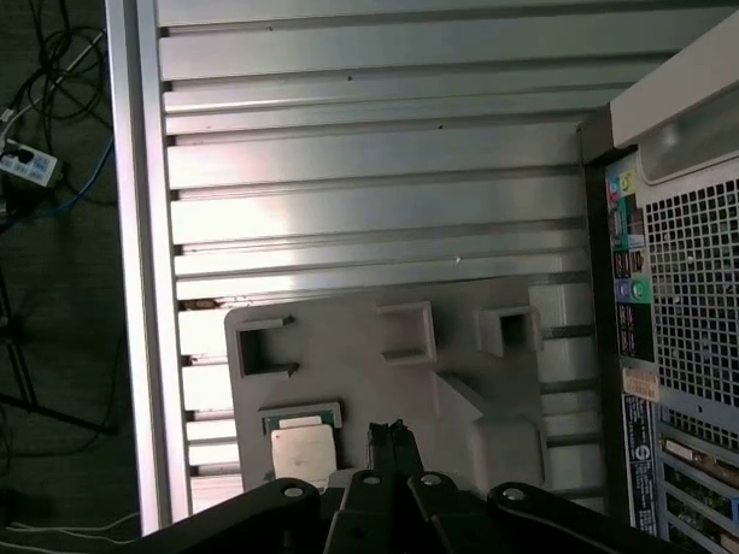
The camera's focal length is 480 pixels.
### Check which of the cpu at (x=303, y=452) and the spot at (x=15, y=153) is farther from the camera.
the spot at (x=15, y=153)

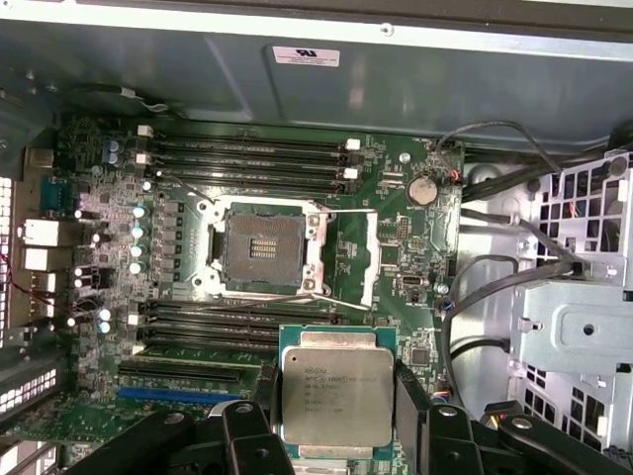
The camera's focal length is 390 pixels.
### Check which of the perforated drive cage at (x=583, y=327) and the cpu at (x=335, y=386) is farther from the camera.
the perforated drive cage

